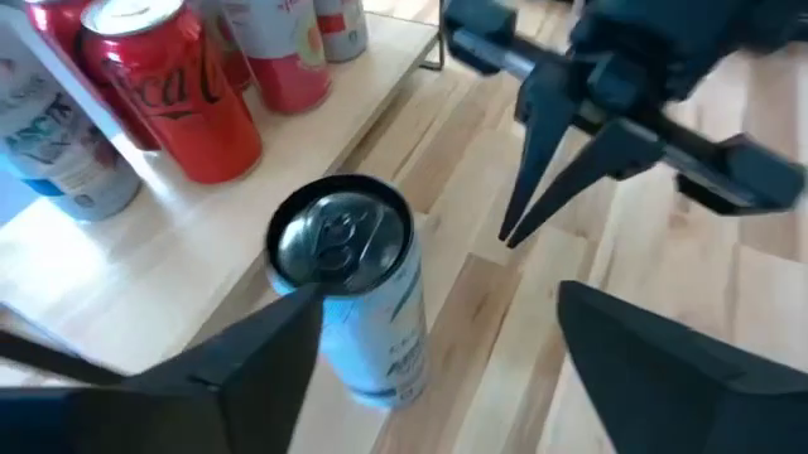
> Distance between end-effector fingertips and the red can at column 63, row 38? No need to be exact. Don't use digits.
Thirty centimetres.
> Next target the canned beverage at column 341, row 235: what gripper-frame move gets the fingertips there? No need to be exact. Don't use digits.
Three centimetres to the left, then zero centimetres up, then four centimetres forward.
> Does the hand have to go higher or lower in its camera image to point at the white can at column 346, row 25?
Up.
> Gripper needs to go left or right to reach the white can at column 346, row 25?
Left.
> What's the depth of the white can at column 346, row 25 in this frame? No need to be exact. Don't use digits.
Thirty-seven centimetres.
